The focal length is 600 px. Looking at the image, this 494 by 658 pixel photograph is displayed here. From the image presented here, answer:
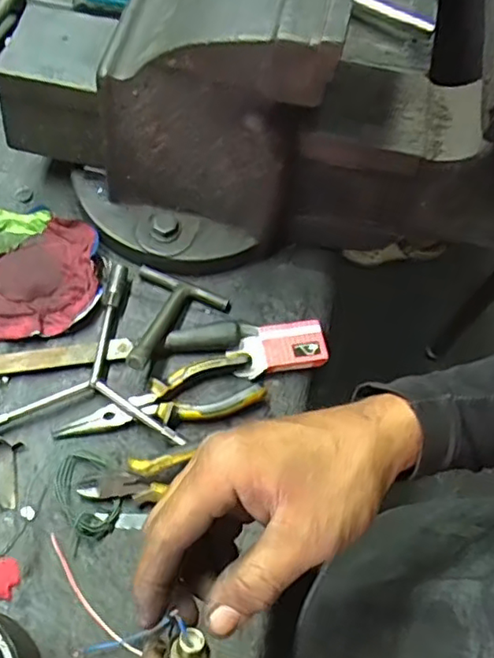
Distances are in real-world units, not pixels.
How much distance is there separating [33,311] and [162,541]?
372 millimetres

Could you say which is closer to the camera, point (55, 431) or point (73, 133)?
point (55, 431)

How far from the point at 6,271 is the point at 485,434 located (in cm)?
46.8

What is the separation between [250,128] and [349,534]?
352 millimetres

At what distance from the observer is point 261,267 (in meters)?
0.652

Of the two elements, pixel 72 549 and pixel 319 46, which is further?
pixel 72 549

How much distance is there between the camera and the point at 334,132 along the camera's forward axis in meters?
0.545

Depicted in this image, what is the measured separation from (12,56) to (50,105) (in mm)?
54

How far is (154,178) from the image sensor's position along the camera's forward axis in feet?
1.977

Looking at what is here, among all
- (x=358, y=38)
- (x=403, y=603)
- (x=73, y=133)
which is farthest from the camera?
(x=358, y=38)

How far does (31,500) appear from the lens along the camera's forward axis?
508mm

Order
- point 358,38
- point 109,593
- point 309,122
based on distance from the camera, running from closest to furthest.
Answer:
1. point 109,593
2. point 309,122
3. point 358,38

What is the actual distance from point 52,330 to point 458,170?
15.73 inches

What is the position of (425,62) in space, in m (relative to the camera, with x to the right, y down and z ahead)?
(0.220, -0.338, 0.835)

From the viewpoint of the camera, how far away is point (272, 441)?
27.9 cm

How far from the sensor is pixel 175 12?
493mm

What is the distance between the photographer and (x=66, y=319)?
1.895 feet

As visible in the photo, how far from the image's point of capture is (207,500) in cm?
27.1

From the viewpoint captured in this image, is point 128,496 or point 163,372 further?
point 163,372

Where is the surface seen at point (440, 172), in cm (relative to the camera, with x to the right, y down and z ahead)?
(16.4, -13.5, 56.8)

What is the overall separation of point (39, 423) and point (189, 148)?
28.8cm

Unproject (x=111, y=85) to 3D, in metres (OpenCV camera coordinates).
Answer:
(-0.118, -0.207, 0.517)

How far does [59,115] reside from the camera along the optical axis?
22.74 inches
